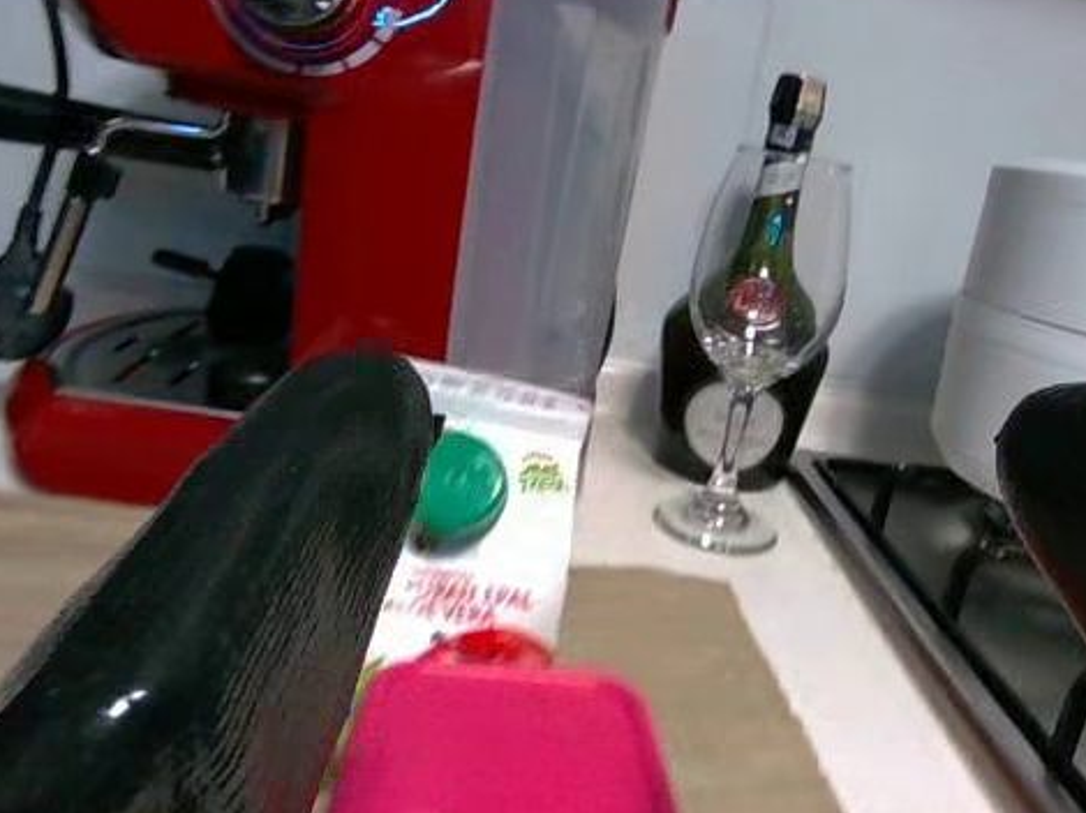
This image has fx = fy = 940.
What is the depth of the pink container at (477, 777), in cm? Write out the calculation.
Real span ~ 6.5 cm
Edge pixels: (343, 777), (666, 777)
Apparent span = 666 - 343 = 323 px
Depth = focal length * real span / apparent span = 940 * 6.5 / 323 = 18.9 cm
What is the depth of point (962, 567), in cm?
43.3
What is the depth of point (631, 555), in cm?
44.6
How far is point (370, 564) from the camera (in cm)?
8.2
